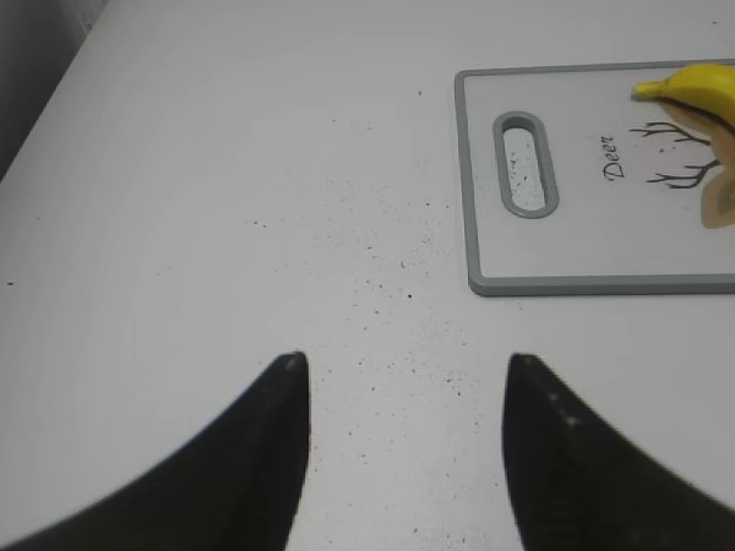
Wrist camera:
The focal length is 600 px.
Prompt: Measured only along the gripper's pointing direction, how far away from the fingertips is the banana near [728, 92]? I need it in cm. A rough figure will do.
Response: 36 centimetres

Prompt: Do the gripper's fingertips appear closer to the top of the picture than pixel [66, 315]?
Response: No

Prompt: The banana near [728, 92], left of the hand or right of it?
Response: Right

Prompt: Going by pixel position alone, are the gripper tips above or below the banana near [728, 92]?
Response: Below

